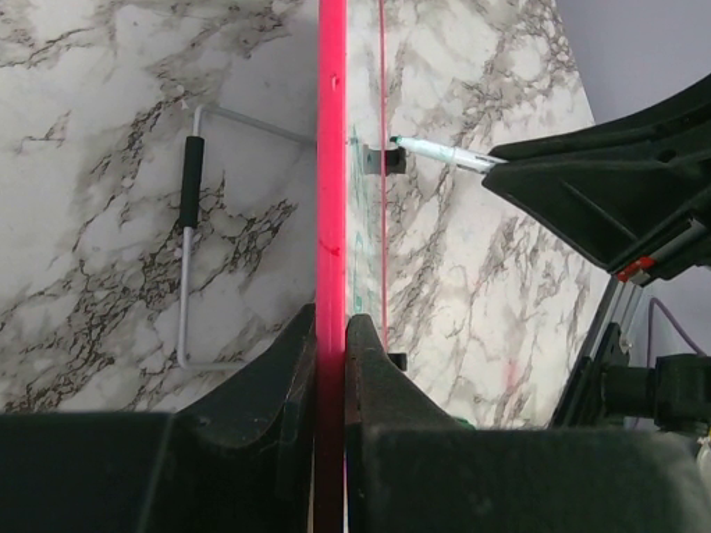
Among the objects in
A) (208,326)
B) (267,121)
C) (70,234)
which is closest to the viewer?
(70,234)

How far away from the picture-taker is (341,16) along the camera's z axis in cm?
12.2

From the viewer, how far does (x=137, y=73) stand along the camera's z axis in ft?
0.957

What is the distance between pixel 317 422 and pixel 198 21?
0.291 m

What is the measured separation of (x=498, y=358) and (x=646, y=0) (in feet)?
1.658

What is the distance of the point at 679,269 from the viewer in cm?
26.8

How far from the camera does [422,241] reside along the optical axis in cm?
46.3

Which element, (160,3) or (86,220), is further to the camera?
(160,3)

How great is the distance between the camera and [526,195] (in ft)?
0.906

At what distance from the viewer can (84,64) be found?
0.272 metres

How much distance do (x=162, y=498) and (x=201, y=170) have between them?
0.958 ft

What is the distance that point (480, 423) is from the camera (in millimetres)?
507

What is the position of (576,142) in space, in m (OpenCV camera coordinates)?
(0.109, -0.061, 0.267)

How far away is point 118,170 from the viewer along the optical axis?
0.282m

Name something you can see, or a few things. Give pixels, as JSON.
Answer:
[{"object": "wire stand", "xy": [191, 217]}]

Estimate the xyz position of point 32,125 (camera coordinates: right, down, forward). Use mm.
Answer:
(-152, -66, 254)

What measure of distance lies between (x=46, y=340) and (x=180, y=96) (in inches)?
5.92

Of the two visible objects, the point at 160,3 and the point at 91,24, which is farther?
the point at 160,3
